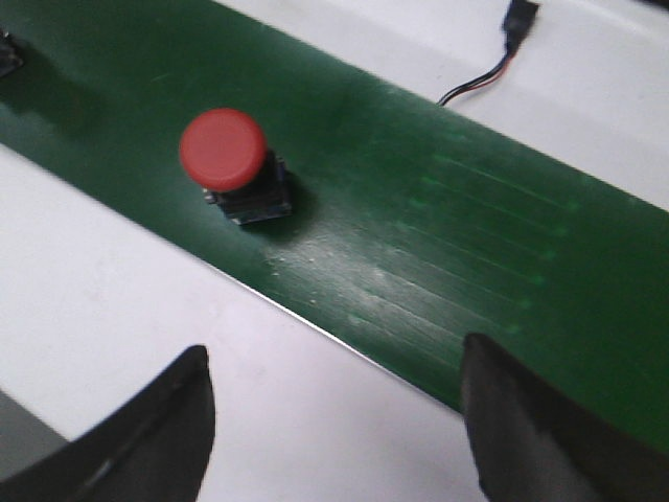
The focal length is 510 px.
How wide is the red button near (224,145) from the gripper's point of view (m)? Roughly 0.037 m.
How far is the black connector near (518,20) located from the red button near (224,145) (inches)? Roughly 9.9 in.
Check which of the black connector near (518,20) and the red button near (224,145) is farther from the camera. The black connector.
